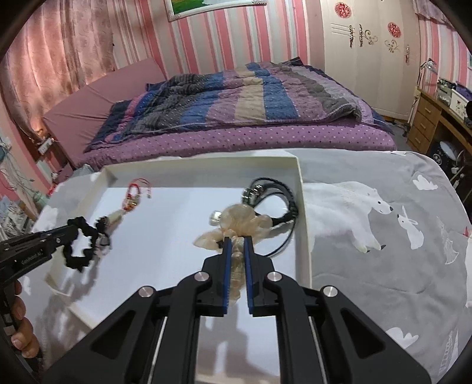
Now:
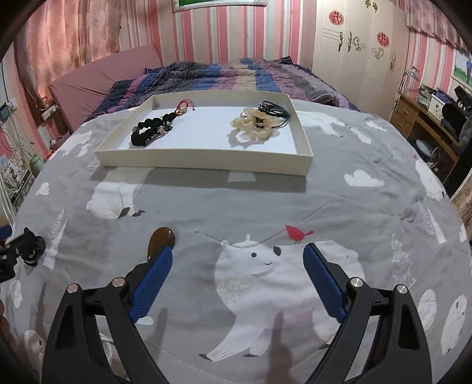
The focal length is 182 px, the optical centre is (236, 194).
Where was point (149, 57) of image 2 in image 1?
[150, 71]
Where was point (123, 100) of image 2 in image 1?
[121, 125]
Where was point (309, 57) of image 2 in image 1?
[320, 56]
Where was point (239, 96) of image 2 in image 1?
[214, 168]
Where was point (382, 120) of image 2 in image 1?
[429, 164]
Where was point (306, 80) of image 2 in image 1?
[320, 84]
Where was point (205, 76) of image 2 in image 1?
[207, 90]
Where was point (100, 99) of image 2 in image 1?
[99, 124]
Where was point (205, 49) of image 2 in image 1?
[208, 57]
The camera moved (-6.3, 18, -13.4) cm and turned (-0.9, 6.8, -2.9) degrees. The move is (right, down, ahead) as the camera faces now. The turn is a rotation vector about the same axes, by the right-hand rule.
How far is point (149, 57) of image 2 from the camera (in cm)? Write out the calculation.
Match in image 1: (150, 71)
Lens distortion: too large to triangulate
Estimated depth ≈ 189.3 cm
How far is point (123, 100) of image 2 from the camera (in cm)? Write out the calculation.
Match in image 1: (121, 125)
Lens distortion: too large to triangulate
Estimated depth ≈ 118.5 cm
